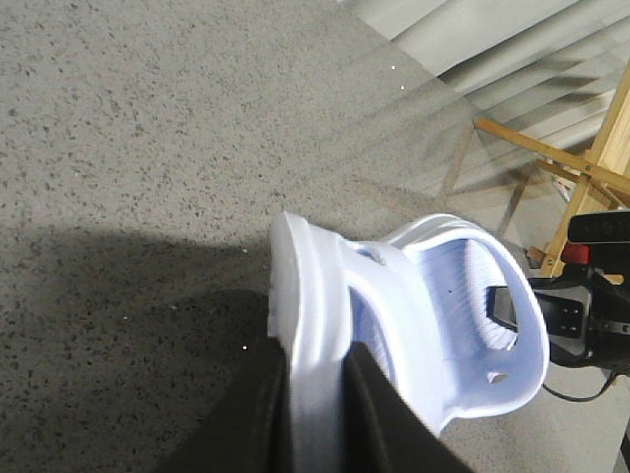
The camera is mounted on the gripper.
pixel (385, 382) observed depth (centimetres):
9.5
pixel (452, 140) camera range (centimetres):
79.3
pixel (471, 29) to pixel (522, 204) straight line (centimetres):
42.8
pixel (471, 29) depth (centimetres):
73.9
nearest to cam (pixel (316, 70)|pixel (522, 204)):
pixel (316, 70)
